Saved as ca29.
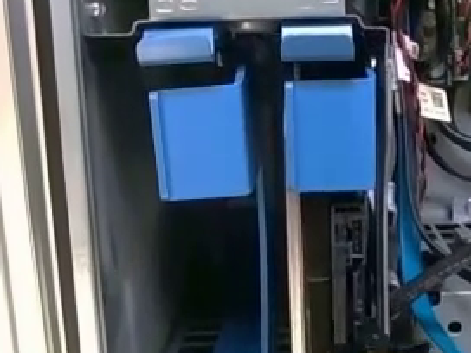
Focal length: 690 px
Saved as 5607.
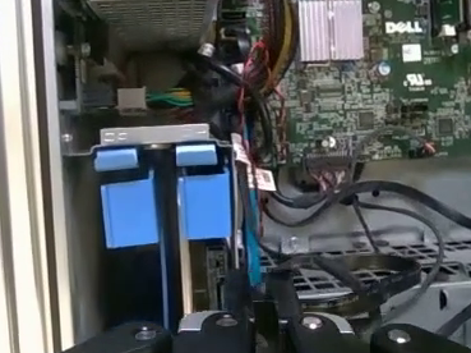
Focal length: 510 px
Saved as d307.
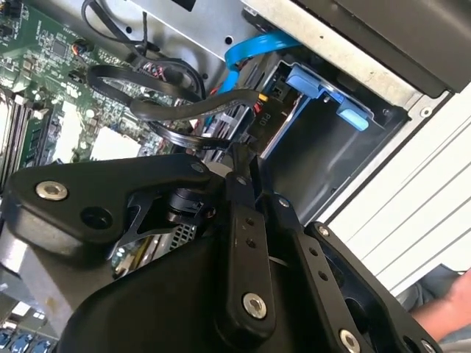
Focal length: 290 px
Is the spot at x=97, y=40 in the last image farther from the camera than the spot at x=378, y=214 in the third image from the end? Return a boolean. true
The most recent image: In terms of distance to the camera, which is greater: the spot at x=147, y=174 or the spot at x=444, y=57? spot at x=444, y=57
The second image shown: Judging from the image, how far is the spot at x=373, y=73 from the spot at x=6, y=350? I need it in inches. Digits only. 12.6
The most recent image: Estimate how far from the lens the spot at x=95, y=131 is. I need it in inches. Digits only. 12.3
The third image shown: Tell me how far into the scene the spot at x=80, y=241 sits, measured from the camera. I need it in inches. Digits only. 2.5
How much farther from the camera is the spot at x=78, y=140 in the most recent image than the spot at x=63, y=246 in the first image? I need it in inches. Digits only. 6.4
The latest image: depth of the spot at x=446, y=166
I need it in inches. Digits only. 12.7
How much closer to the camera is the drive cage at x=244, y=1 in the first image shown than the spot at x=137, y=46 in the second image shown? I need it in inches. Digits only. 5.9
